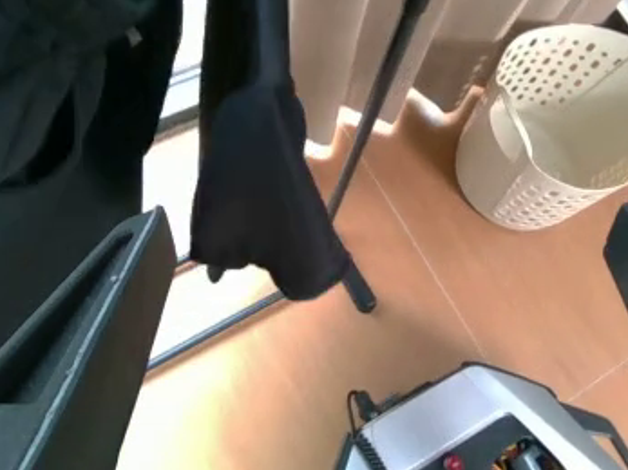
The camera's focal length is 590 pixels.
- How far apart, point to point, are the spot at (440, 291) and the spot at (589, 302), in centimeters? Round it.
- Straight line: 37 cm.
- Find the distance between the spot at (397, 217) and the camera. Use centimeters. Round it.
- Maybe 136 cm.
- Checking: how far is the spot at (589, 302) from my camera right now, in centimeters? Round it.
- Somewhere near 133 cm.
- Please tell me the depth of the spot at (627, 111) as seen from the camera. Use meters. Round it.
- 1.28 m or so.
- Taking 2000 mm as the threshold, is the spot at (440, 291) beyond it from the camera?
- No.
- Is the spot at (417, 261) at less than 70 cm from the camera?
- No.
